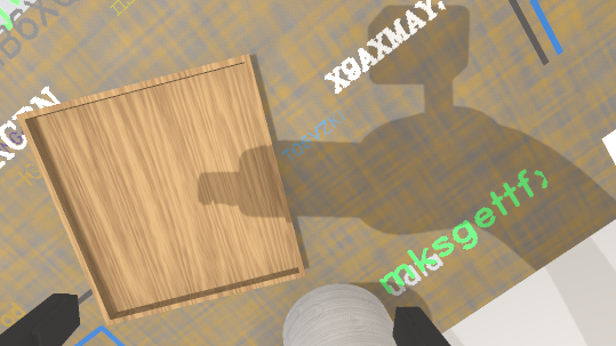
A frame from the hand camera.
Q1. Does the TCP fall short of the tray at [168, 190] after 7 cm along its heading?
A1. Yes.

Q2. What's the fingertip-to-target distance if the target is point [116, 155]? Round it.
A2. About 15 cm.

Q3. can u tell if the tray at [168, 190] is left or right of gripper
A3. Left.

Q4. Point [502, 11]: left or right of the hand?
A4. Right.

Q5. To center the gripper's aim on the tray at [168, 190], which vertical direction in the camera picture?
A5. Up.

